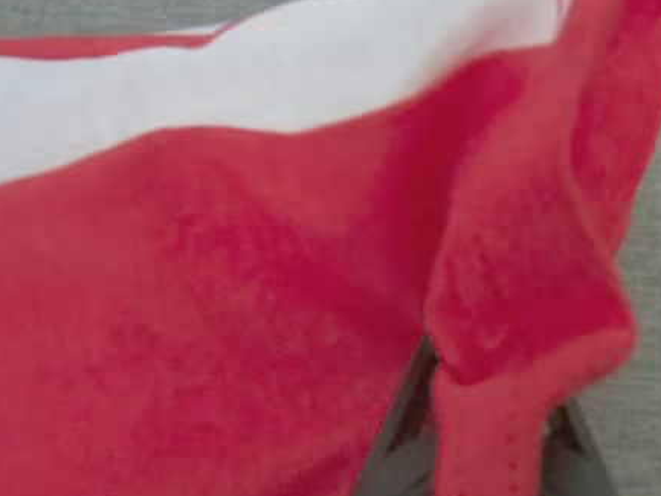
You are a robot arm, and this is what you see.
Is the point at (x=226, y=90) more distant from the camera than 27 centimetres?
No
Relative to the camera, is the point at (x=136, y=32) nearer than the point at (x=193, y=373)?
No
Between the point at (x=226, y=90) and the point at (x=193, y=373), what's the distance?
~5.1 centimetres
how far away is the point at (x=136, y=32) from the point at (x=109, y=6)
~0.9 centimetres
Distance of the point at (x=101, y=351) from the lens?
~12.8 centimetres
